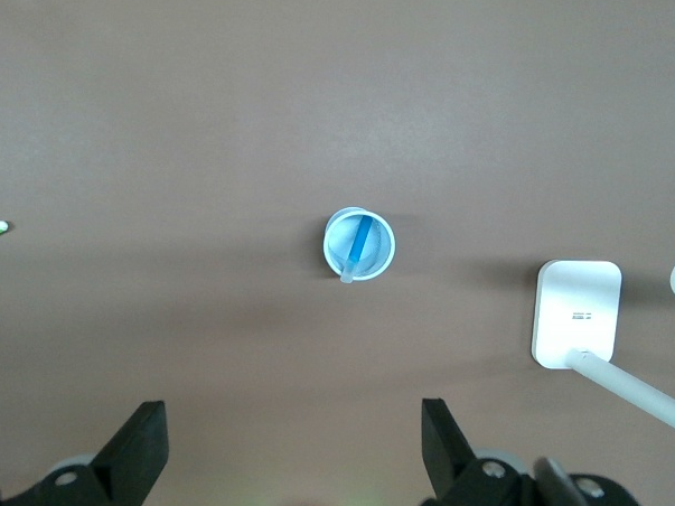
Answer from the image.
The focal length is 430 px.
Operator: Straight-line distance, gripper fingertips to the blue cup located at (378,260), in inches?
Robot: 17 in.
